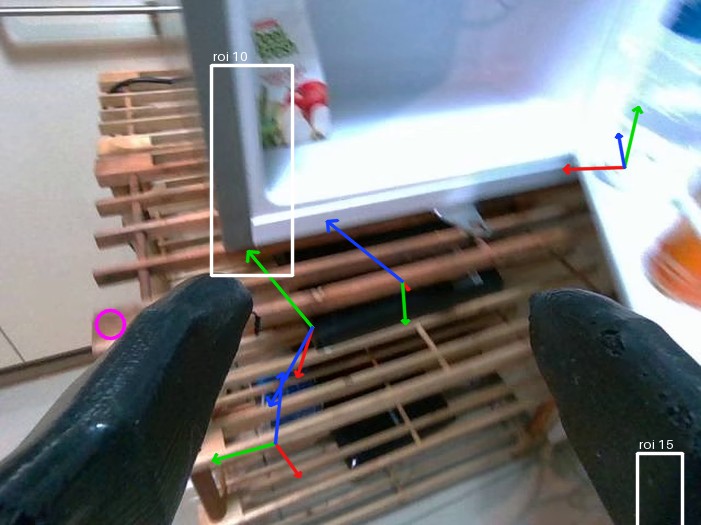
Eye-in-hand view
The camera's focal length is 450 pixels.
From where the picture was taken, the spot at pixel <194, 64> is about 225 millimeters away.
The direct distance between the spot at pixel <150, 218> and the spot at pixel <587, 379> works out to 384 millimeters.
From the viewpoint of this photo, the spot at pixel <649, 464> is 66 millimeters away.
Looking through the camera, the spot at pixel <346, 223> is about 333 millimeters away.
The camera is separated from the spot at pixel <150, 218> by 389 millimeters.
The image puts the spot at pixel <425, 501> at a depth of 813 millimeters.
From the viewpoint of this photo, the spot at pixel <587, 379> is 79 millimeters away.
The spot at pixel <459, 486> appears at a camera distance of 837 millimeters.
